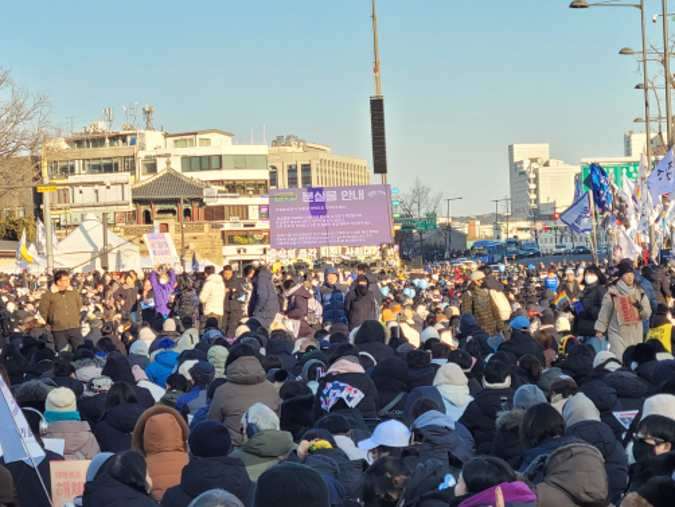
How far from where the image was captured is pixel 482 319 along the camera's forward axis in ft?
56.0

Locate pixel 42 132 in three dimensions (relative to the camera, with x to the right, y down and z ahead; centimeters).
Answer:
(-1546, -634, 5924)

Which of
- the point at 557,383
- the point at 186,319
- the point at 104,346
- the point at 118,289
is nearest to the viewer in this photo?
the point at 557,383

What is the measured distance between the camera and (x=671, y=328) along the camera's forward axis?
41.0ft

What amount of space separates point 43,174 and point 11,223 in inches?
229

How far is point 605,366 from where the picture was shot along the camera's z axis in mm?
10421

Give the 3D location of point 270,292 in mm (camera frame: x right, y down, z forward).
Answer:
(-1056, 619, 18027)

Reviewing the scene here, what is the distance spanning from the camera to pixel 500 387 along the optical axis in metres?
8.85

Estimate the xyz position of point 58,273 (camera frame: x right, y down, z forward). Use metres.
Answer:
(-3.64, 0.26, 14.73)

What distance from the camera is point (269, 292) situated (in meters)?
18.0

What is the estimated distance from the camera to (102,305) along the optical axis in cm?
2709

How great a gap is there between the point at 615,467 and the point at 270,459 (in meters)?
2.17

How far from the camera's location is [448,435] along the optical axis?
7.23 m

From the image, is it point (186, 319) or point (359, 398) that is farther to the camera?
point (186, 319)

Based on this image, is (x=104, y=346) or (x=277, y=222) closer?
(x=104, y=346)

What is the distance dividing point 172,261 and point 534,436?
31467mm

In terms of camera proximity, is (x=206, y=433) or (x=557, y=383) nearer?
(x=206, y=433)

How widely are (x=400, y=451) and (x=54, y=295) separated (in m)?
9.69

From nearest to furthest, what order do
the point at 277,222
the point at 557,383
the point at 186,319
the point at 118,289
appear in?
1. the point at 557,383
2. the point at 186,319
3. the point at 118,289
4. the point at 277,222

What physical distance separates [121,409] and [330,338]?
5515 millimetres

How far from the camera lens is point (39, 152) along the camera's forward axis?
62474 mm

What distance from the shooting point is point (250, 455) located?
7.04 m

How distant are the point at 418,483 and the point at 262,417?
79.4 inches
